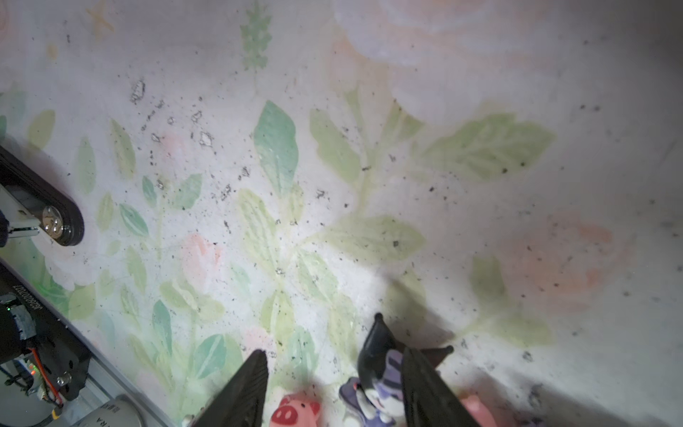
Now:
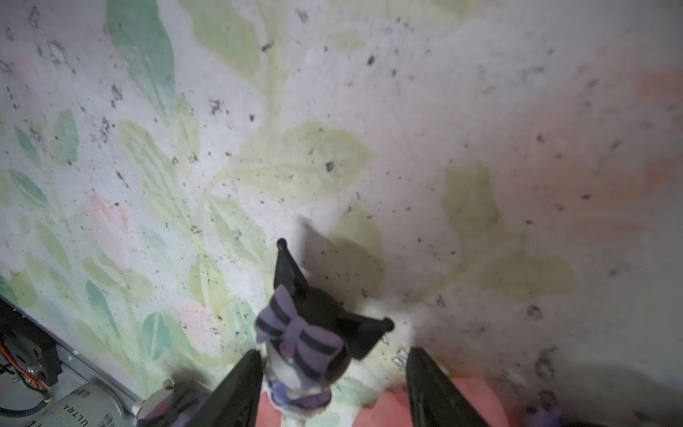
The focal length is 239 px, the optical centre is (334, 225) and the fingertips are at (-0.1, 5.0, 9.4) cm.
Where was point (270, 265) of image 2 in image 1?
[337, 305]
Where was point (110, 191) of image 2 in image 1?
[213, 233]
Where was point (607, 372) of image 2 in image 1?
[576, 404]
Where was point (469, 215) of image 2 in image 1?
[486, 287]
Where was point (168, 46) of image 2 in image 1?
[296, 154]
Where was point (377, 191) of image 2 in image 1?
[426, 264]
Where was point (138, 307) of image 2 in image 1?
[202, 328]
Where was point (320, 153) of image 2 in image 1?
[390, 234]
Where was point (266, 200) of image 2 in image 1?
[344, 258]
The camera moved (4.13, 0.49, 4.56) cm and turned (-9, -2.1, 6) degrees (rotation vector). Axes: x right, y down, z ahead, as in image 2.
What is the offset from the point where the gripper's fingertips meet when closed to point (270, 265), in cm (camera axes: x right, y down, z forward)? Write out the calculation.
Same point in image 1: (337, 305)
Lens distortion: small
Corrected for the turn = (337, 305) rotated by (9, 2.1, -6) degrees = (352, 264)
Disparity in x = 352 - 270 = 82 px
Pixels from centre = 352 - 334 = 18 px
Depth = (focal length * move right - pixels from centre * move ahead) / disparity = (239 * 4.13 - 18 * 4.56) / 82 = (987.07 - 82.08) / 82 = 904.99 / 82 = 11.0 cm
Right of the camera = (x - centre x) * depth / focal length = (270 - 334) * 11.0 / 239 = -2.9 cm
Down from the camera = (y - centre y) * depth / focal length = (265 - 225) * 11.0 / 239 = 1.8 cm
Offset = (right, down, depth) - fingertips = (-2.9, 1.8, 11.0) - (-0.1, 5.0, 9.4) = (-2.8, -3.2, 1.6) cm
Would closing now pinch that exact spot? no
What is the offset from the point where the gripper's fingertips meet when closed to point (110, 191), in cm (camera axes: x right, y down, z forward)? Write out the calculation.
Same point in image 1: (213, 233)
Lens distortion: small
Corrected for the turn = (213, 233) rotated by (9, 2.1, -6) degrees = (223, 208)
Disparity in x = 223 - 110 = 113 px
Pixels from centre = 223 - 334 = -111 px
Depth = (focal length * move right - pixels from centre * move ahead) / disparity = (239 * 4.13 - (-111) * 4.56) / 113 = (987.07 - (-506.16)) / 113 = 1493.23 / 113 = 13.2 cm
Right of the camera = (x - centre x) * depth / focal length = (110 - 334) * 13.2 / 239 = -12.4 cm
Down from the camera = (y - centre y) * depth / focal length = (191 - 225) * 13.2 / 239 = -1.9 cm
Offset = (right, down, depth) - fingertips = (-12.4, -1.9, 13.2) - (-0.1, 5.0, 9.4) = (-12.3, -6.9, 3.8) cm
Would closing now pinch that exact spot? no
